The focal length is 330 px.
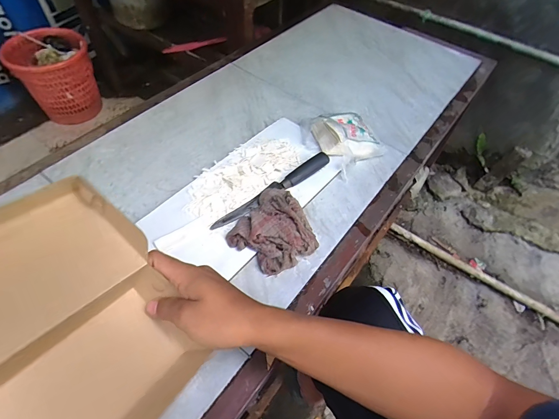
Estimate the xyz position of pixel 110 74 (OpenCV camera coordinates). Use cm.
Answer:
(-81.0, -65.0, 158.6)

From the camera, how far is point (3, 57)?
1.301 metres

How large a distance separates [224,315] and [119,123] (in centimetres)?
54.6

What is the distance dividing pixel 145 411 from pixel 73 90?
146.5 cm

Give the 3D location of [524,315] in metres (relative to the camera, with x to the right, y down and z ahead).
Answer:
(0.866, 0.373, 1.166)

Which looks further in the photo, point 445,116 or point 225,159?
point 445,116

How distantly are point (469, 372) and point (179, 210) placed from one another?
44.7cm

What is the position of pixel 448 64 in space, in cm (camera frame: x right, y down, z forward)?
(43.0, -37.0, 84.2)

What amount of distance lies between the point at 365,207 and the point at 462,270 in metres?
0.888

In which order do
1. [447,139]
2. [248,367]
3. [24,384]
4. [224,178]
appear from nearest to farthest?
[24,384] → [248,367] → [224,178] → [447,139]

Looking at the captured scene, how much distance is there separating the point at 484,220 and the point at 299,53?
1002 millimetres

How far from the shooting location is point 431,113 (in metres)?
0.768

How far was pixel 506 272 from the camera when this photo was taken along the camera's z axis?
51.33 inches

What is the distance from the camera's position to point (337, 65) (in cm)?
84.1

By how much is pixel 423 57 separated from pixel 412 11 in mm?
372

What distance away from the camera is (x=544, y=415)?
0.922 ft

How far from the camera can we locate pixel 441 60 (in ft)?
2.791

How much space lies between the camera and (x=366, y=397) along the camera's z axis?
0.333 m

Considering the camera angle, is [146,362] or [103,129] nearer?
[146,362]

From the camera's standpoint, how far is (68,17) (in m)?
1.520

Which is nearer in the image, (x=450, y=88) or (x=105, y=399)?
(x=105, y=399)

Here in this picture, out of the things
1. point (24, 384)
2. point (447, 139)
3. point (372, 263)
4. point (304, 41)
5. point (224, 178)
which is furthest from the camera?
point (447, 139)

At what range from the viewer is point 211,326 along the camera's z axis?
0.305m
